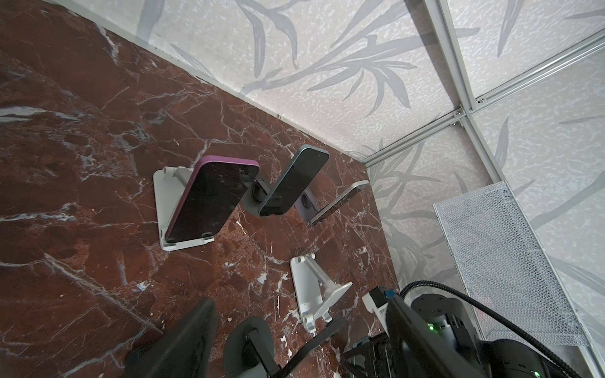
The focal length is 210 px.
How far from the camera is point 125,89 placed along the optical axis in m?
0.32

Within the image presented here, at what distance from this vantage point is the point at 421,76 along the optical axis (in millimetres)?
578

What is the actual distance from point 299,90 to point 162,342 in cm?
56.5

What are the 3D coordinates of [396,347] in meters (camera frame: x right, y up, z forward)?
(0.038, -0.060, 0.085)

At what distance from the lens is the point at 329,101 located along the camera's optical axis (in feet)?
1.98

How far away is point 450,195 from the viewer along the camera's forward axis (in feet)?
2.37

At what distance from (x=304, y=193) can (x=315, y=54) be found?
295mm

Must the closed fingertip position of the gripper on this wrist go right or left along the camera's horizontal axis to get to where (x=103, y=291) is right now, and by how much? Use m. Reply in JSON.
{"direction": "left", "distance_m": 0.215}

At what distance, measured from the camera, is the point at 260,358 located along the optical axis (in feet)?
0.94

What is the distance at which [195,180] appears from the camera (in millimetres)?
212

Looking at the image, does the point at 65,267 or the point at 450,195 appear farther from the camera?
the point at 450,195

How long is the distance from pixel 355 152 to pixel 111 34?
755 millimetres

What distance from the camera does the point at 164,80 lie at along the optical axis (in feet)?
1.21

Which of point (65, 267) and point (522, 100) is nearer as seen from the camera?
point (65, 267)

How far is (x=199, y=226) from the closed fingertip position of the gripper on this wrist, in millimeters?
230

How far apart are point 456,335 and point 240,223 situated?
14.09 inches

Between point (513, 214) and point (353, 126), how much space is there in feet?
1.60

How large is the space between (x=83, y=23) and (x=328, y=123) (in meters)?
0.55

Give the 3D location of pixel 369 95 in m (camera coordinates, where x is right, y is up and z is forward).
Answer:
(0.197, 0.249, 0.612)

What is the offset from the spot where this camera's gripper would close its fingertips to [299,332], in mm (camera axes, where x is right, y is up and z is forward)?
(-3, -194, 291)

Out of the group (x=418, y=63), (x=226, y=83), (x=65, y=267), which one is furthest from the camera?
(x=418, y=63)

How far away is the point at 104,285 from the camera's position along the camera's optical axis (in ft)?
0.76

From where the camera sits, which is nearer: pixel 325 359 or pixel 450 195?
pixel 325 359

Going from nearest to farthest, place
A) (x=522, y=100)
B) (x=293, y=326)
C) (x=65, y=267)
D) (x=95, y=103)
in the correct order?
(x=65, y=267) < (x=95, y=103) < (x=293, y=326) < (x=522, y=100)

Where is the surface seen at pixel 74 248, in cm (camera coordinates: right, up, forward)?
(-24.3, -6.0, 22.6)

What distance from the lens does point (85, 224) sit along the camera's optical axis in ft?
0.78

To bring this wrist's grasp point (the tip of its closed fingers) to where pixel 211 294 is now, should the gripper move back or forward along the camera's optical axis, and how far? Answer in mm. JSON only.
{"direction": "forward", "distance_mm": 211}
